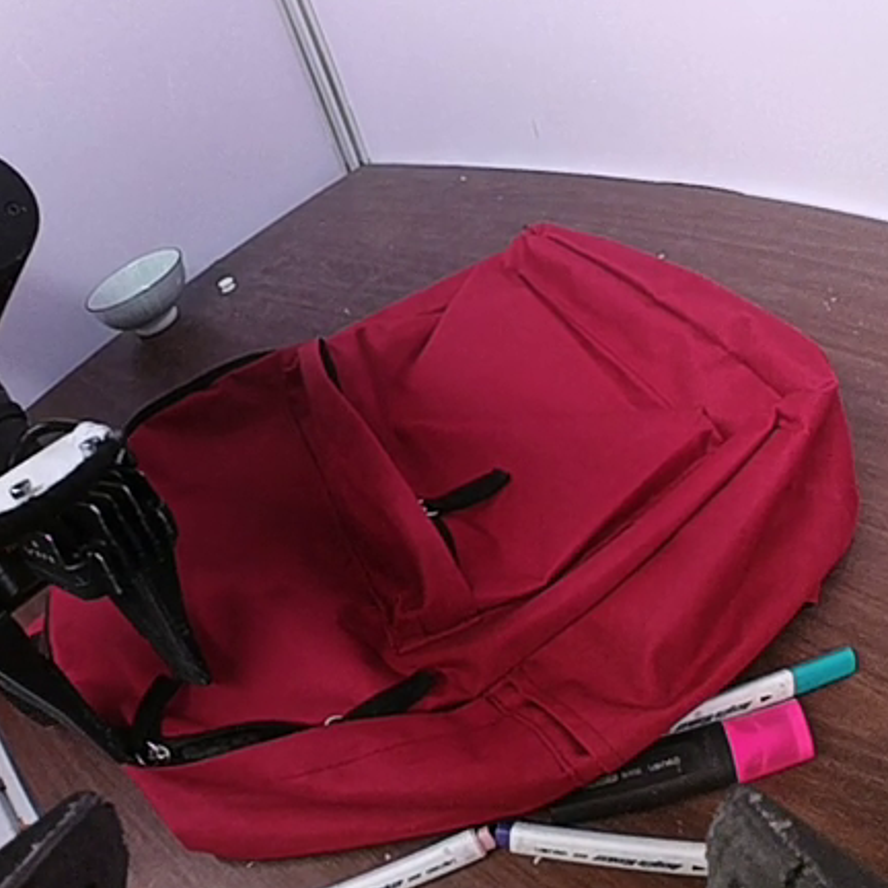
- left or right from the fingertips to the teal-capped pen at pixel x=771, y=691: right
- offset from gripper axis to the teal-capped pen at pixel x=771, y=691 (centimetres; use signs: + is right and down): (14.7, 9.4)
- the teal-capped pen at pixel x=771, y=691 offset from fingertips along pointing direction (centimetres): 12.5
